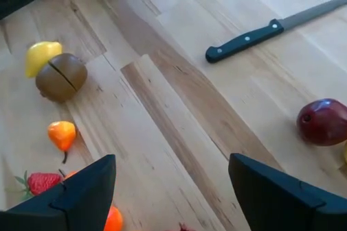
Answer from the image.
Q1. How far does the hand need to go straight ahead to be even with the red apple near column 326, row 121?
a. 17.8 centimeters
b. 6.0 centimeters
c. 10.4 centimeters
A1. c.

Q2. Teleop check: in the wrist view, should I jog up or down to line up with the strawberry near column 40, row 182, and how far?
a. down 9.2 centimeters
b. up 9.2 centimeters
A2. a.

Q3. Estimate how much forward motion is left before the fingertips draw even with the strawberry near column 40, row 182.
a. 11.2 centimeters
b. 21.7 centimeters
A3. a.

